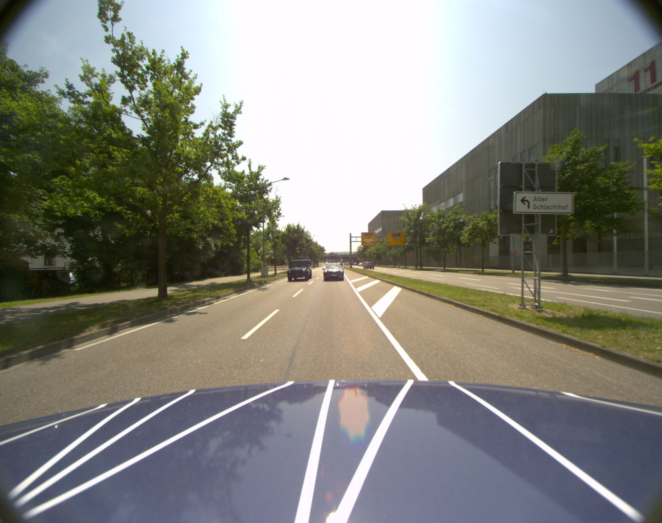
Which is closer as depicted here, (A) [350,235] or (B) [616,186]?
(B) [616,186]

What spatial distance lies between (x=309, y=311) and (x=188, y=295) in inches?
310

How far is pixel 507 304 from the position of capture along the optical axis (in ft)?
24.7

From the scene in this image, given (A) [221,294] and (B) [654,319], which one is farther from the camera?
(A) [221,294]

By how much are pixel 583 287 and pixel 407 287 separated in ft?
36.5

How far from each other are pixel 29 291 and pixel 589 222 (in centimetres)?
4177

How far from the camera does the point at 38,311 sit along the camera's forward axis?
8.02m

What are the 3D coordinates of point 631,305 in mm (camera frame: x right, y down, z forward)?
(10620, 1449, 8245)

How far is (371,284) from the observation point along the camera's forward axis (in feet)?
52.5

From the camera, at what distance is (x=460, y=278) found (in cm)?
2075

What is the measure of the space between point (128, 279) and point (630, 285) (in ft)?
122

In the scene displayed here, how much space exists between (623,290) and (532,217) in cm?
1266

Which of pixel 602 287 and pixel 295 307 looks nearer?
pixel 295 307

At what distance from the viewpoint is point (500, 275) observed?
24.6 m

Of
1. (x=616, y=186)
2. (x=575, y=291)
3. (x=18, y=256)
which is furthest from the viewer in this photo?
(x=616, y=186)

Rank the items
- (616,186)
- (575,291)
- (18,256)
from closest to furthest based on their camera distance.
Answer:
(575,291) → (18,256) → (616,186)

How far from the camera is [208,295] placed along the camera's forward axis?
11.6 m

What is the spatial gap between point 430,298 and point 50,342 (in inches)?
418

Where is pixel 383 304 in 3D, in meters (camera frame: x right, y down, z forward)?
(1.93, 1.53, 8.79)

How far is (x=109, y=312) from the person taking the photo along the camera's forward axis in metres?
7.87

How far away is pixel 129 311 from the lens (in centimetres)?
807

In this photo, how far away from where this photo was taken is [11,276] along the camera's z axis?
13495 millimetres

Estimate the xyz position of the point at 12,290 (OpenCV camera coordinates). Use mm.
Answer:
(-18509, 1509, 13448)
